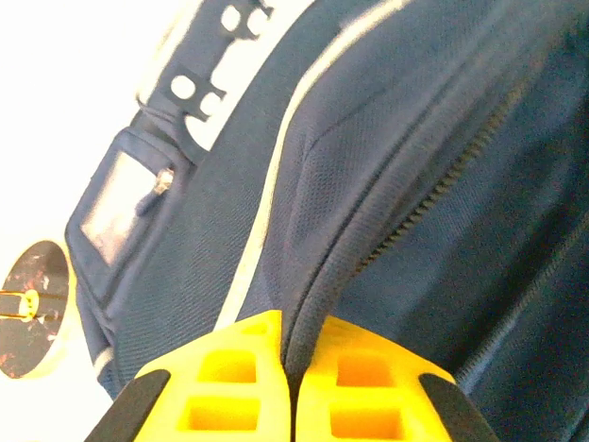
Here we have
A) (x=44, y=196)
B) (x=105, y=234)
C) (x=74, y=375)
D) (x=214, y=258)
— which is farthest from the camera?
(x=44, y=196)

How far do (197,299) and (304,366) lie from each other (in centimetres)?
13.1

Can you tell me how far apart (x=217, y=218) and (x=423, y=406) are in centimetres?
15.4

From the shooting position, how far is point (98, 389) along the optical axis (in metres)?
0.351

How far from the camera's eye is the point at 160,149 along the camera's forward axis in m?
0.270

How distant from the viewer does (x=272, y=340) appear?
7.5cm

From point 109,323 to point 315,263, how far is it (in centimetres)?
21.7

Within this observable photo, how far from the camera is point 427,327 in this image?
136 millimetres

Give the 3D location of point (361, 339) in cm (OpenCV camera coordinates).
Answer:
(1.4, 2.4, 7.6)

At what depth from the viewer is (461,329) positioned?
5.30 inches

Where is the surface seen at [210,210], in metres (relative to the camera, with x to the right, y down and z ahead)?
(-0.045, -0.006, 0.199)

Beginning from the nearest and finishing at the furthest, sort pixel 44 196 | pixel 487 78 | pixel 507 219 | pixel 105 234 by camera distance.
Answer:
pixel 487 78
pixel 507 219
pixel 105 234
pixel 44 196

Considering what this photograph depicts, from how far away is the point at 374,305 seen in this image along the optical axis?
0.469 feet

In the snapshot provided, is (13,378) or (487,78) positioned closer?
(487,78)

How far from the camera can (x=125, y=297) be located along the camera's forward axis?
23.0 centimetres

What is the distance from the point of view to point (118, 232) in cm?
27.8

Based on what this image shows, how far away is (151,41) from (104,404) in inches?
15.22

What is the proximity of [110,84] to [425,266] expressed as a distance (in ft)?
1.394

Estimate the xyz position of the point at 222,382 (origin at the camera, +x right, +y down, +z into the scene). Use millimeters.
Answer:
(-14, 32, 73)

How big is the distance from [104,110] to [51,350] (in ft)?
0.904

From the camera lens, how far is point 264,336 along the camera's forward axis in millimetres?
77

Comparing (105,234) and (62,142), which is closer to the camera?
(105,234)

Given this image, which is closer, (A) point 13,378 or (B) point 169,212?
(B) point 169,212
